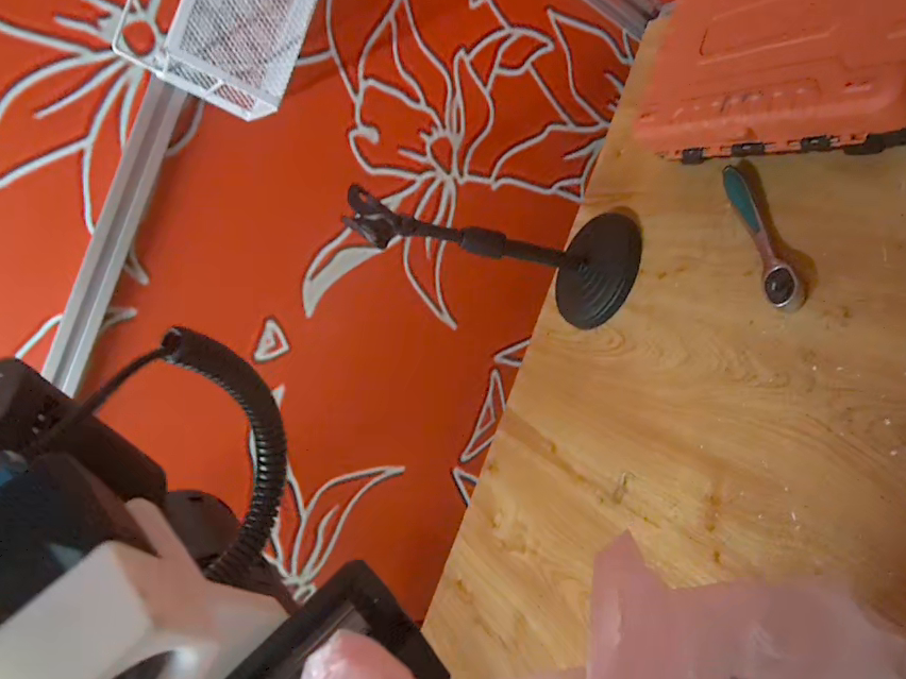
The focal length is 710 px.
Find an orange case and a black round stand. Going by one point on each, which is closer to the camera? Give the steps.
Orange case: at (826, 4), depth ≈ 50.9 cm
Black round stand: at (592, 287), depth ≈ 71.7 cm
Compare the depths: 50.9 < 71.7
Closer: orange case
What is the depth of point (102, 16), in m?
0.618
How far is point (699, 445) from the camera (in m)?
0.554
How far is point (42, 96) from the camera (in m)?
0.607
